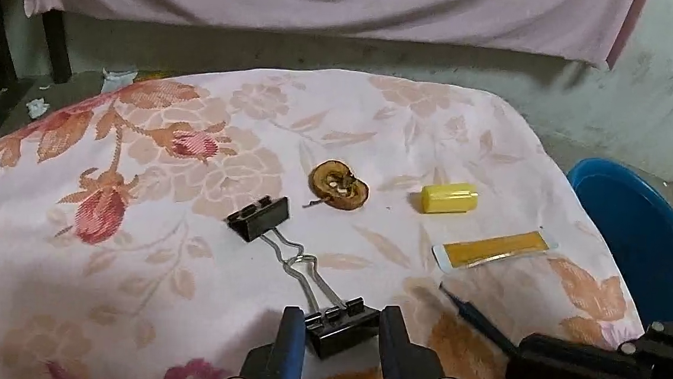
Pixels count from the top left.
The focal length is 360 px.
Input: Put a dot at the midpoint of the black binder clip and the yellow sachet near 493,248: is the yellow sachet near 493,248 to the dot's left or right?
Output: right
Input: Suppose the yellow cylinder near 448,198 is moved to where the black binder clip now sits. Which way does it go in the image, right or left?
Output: left
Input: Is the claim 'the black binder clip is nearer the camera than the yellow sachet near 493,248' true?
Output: yes
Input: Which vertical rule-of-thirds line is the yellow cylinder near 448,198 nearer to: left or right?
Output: right
